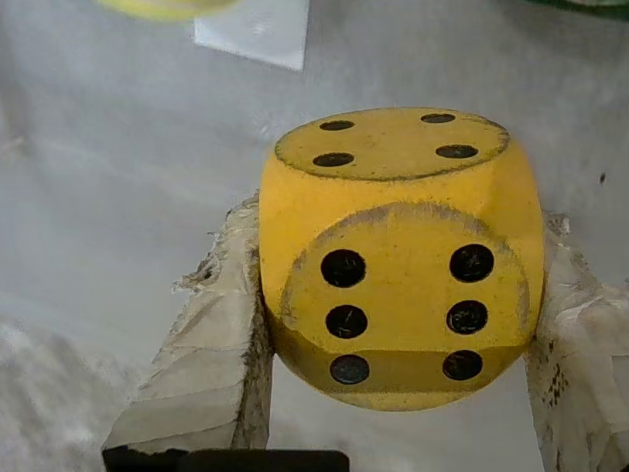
Query: Say the depth of the surface at <56, 22>.
[A] 0.021 m [B] 0.096 m [C] 0.045 m [D] 0.205 m
Result: D
Query: Distance from camera to the surface at <445, 445> minus distance to the surface at <415, 66>: what is it?
[A] 0.054 m [B] 0.032 m [C] 0.091 m
Result: C
Query: What is the distance between the camera and the surface at <116, 308>?
[A] 0.293 m [B] 0.567 m [C] 0.151 m
Result: A
Query: Does the surface at <608, 174> lie beyond 0.23 m of the camera?
[A] Yes [B] No
Result: B
